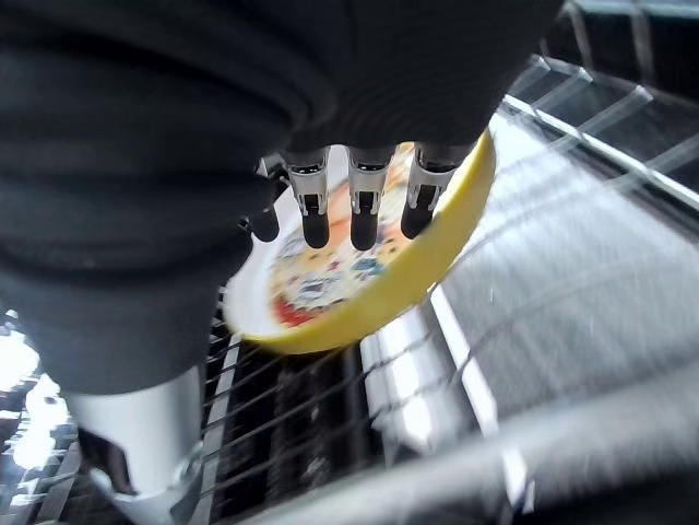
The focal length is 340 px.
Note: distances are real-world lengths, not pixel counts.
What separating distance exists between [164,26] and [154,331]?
0.166 feet

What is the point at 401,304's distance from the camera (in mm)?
160

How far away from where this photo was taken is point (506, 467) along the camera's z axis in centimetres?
19.2

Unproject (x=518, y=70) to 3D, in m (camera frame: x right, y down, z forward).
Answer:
(0.037, -0.042, 0.068)

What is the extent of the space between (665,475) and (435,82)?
20.9 cm

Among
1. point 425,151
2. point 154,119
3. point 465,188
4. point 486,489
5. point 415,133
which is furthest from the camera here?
point 486,489

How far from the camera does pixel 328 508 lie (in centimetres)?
20.2

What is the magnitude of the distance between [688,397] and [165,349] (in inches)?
9.34

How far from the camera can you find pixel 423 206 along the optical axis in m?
0.135

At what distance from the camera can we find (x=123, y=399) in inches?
3.01

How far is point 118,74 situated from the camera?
0.039m

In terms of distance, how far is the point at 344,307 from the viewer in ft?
0.506

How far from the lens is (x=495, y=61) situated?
62mm

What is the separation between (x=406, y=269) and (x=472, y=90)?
89 mm

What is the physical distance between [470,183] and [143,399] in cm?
14.0

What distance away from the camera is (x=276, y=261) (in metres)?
0.264

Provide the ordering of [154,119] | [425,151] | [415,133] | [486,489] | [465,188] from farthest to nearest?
[486,489] > [465,188] > [425,151] > [415,133] > [154,119]

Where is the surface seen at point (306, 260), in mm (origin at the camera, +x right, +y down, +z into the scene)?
(-19, -14, 247)

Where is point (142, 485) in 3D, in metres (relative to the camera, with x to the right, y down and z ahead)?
(-0.050, 0.054, 0.090)

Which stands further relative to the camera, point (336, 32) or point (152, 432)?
point (152, 432)

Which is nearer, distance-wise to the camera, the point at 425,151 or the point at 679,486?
the point at 425,151

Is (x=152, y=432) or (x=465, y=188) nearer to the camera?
(x=152, y=432)

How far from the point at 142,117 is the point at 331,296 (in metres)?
0.168
